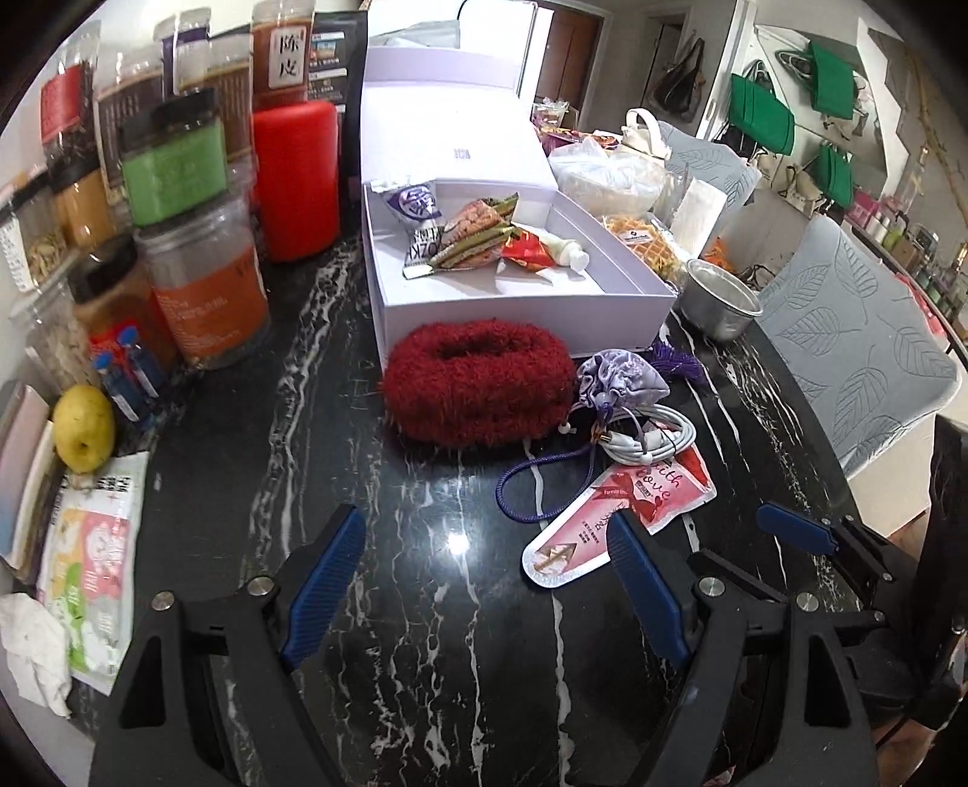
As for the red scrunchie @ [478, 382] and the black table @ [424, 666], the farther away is the red scrunchie.
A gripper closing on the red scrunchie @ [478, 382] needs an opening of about 6.8 centimeters.
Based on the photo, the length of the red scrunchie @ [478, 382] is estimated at 10.4 centimeters.
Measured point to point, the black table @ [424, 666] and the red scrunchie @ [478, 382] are 13.6 centimeters apart.
